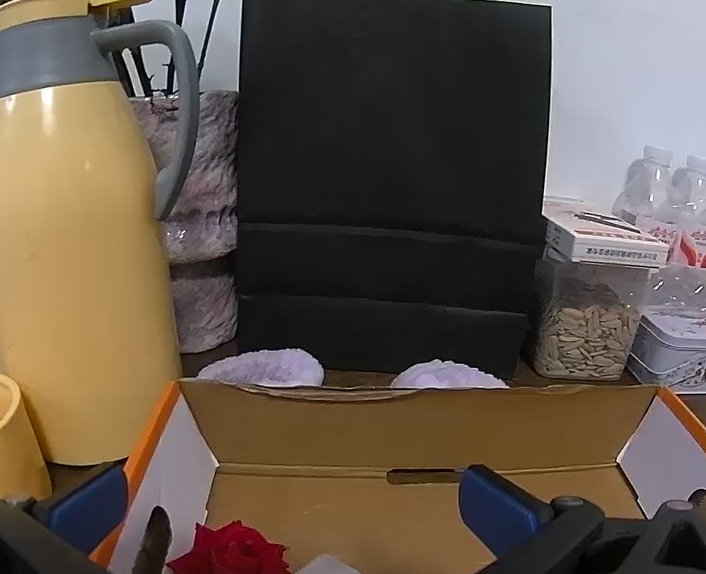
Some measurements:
How far does the camera sit from pixel (44, 80) (m)?

Estimated at 0.241 m.

What's the camera depth reading for pixel (568, 347) (m)?

The depth is 0.434 m.

Give me the range from the camera to pixel (456, 434). Use m.

Depth: 0.306 m.

